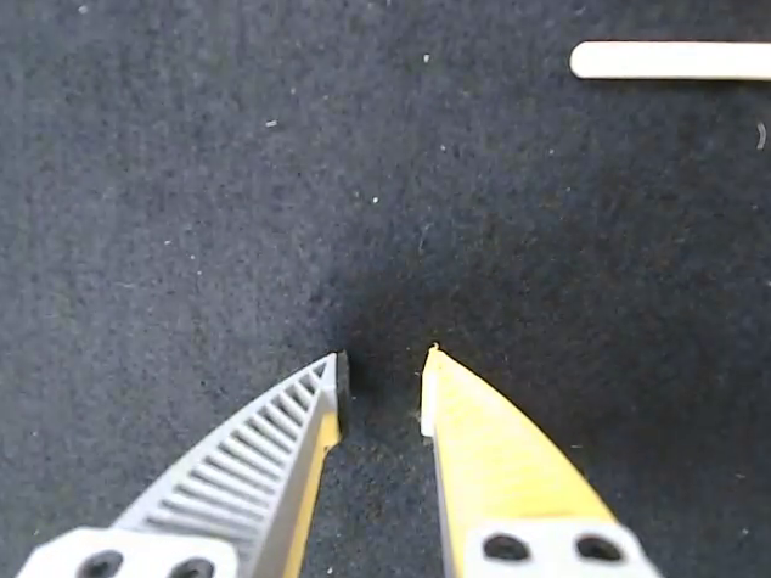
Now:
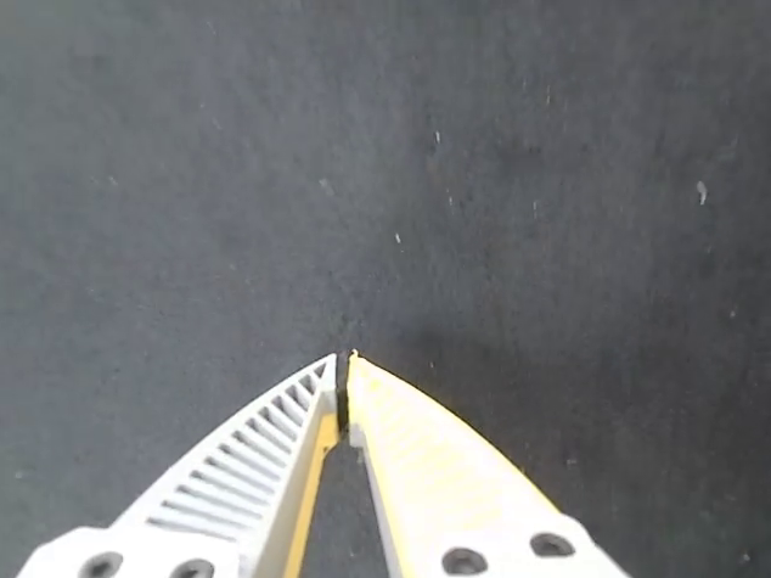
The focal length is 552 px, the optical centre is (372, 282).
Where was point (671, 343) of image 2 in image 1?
[697, 318]
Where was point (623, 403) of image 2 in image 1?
[636, 382]
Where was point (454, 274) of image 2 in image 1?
[450, 244]
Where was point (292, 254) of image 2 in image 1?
[242, 223]
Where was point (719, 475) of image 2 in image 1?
[726, 447]
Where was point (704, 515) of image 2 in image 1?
[705, 483]
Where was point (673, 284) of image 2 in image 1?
[709, 251]
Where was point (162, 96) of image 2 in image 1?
out of view
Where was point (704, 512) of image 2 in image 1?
[705, 481]
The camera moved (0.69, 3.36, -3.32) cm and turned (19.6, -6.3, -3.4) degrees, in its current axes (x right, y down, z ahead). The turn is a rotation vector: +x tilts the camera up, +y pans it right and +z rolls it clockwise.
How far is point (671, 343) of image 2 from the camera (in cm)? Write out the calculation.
In image 1: (697, 318)
Lens distortion: small
Without the rotation = (697, 318) rotated by (-19.6, 6.3, 3.4) degrees = (814, 558)
Parallax in y = 558 - 343 = 215 px
Pixels from centre = 558 - 282 = 276 px
Depth = (focal length × move down - pixels from centre × move ahead) / parallax = (552 × 3.36 - 276 × (-3.32)) / 215 = (1854.72 - (-916.32)) / 215 = 2771.04 / 215 = 12.9 cm
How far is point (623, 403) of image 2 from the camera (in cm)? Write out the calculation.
In image 1: (636, 382)
Lens distortion: small
Without the rotation = (636, 382) rotated by (-19.6, 6.3, 3.4) degrees = (748, 637)
Parallax in y = 637 - 403 = 234 px
Pixels from centre = 637 - 282 = 355 px
Depth = (focal length × move down - pixels from centre × move ahead) / parallax = (552 × 3.36 - 355 × (-3.32)) / 234 = (1854.72 - (-1178.6)) / 234 = 3033.32 / 234 = 13.0 cm
